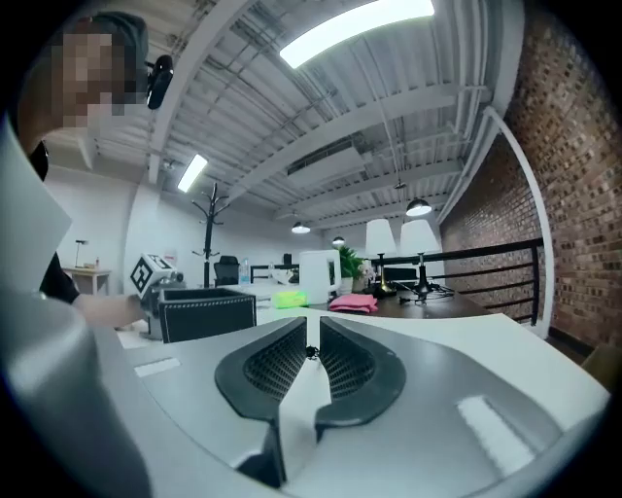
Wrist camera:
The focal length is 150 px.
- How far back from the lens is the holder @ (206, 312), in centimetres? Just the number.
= 10.8
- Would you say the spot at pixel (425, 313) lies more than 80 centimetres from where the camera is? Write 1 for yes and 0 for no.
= 0
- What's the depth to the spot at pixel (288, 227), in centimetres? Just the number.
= 522.7
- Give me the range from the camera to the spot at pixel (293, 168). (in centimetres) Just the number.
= 274.0
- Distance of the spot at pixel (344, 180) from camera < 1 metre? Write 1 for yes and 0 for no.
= 0
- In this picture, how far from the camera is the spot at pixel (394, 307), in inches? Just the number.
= 17.9
